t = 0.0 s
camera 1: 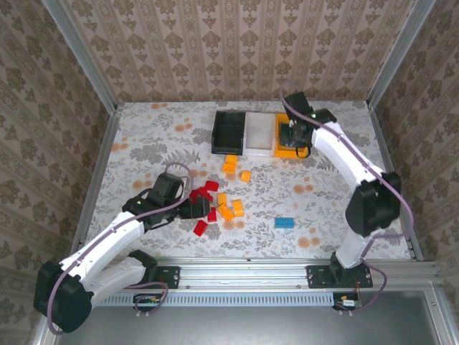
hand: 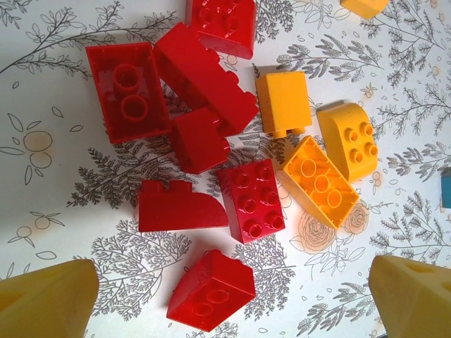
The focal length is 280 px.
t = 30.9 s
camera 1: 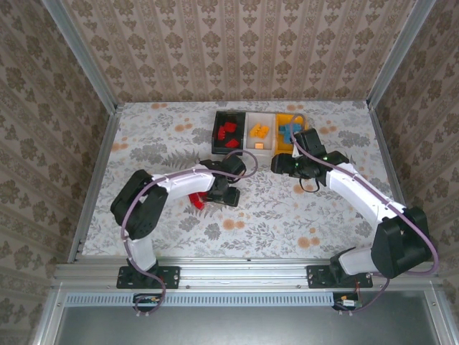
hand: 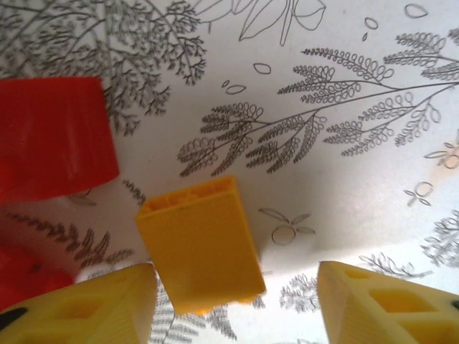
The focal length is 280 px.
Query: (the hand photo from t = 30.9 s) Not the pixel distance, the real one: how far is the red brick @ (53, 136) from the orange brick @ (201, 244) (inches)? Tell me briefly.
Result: It's about 2.0 inches.
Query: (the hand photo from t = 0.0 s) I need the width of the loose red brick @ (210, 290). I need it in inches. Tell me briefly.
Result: That'd be about 2.0 inches.
